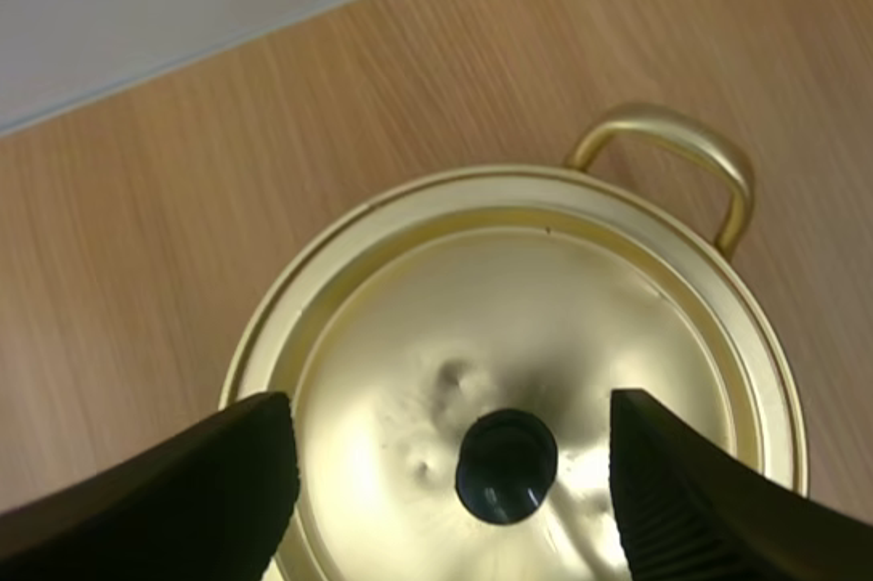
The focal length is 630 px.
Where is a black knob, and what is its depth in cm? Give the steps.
Location: (507, 466)
Edges: (495, 523), (518, 410)
Apparent size = √((518 - 495)² + (523 - 410)²) = 115 px
Physical size ≈ 2.9 cm
Distance from the camera = focal length × physical size / apparent size = 630 × 2.9 / 115 = 15.9 cm
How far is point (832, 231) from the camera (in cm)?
24.7
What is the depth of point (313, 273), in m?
0.187
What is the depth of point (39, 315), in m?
0.264
